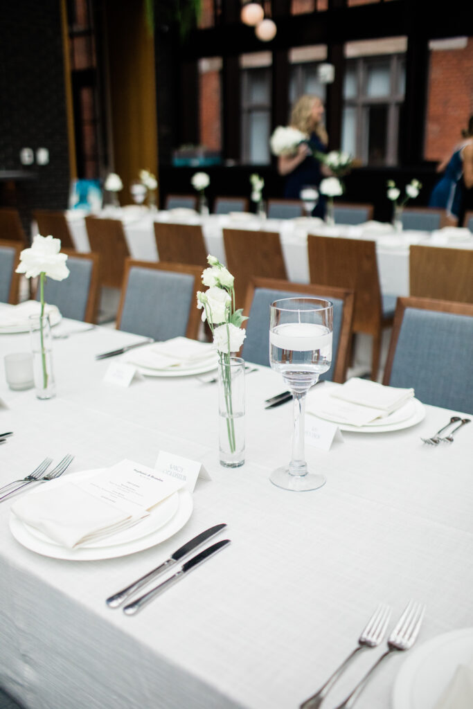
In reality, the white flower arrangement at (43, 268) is ten centimetres wide.
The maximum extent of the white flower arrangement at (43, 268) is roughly twenty-nine centimetres.
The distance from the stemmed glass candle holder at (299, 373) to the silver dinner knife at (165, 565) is thirty-nine centimetres.
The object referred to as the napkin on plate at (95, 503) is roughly twenty-four centimetres long.
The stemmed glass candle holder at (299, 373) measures nine centimetres across.
